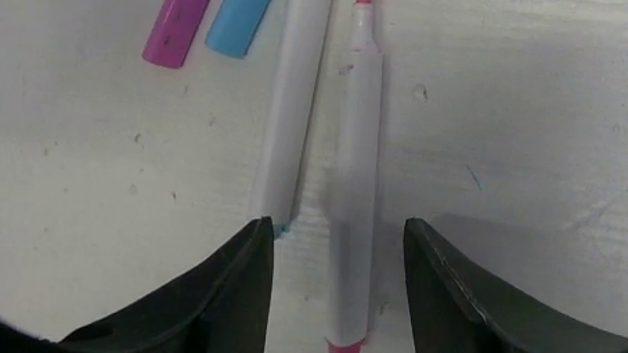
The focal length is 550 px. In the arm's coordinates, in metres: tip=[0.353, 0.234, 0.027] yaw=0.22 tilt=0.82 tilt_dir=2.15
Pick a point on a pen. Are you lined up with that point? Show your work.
Pen: pixel (352, 198)
Spot straight below the gripper: (351, 201)
Offset right in the picture ~ 0.000 m
Offset up in the picture ~ 0.000 m
Picture right, in the arm's axes = (cos(yaw), sin(yaw)) = (cos(0.22), sin(0.22)) = (0.976, 0.218)
Picture up, in the arm's axes = (-sin(yaw), cos(yaw)) = (-0.218, 0.976)
Move = offset right * picture right + offset up * picture up = 0.000 * (0.976, 0.218) + 0.000 * (-0.218, 0.976) = (0.000, 0.000) m
Goal = tip + move = (0.353, 0.234) + (0.000, 0.000) = (0.353, 0.234) m
Distance to move = sqrt(0.000**2 + 0.000**2) = 0.000 m
Lined up (within 0.02 m)? 0.000 < 0.02, so yes
